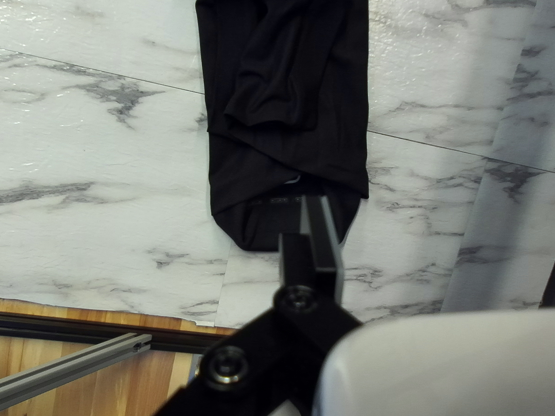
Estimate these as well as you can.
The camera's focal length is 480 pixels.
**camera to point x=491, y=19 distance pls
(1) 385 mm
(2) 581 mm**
(2) 581 mm

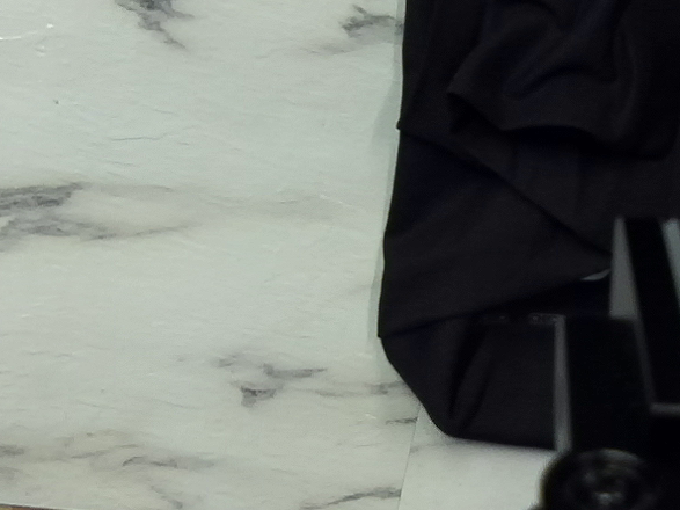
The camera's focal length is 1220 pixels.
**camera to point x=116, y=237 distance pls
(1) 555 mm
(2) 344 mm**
(1) 555 mm

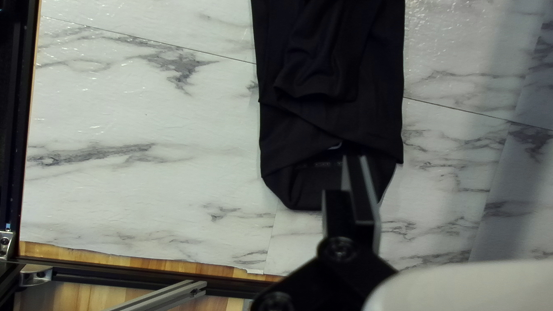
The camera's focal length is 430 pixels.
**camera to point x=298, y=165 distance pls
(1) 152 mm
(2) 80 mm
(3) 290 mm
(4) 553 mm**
(4) 553 mm

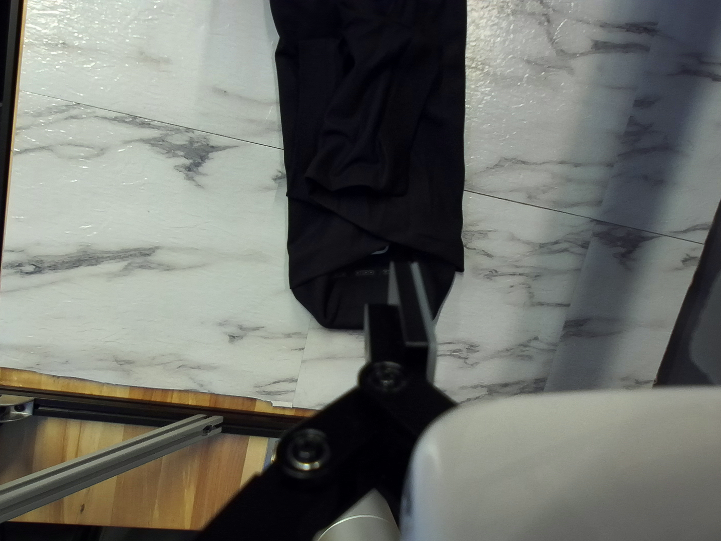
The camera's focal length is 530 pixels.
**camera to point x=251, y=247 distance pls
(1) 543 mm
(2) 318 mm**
(1) 543 mm

